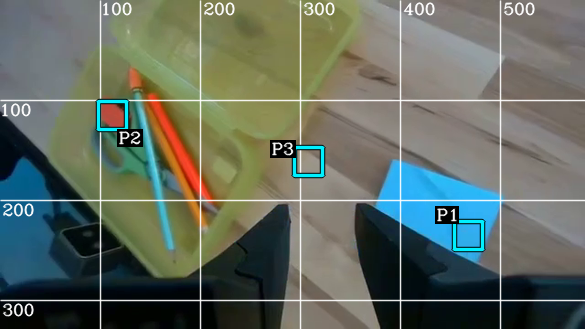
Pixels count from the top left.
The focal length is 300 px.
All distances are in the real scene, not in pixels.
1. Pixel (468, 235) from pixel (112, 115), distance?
34.8 centimetres.
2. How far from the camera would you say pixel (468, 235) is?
20.6 centimetres.
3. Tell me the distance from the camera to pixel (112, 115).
31.1 centimetres.
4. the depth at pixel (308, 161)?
25.1 centimetres.
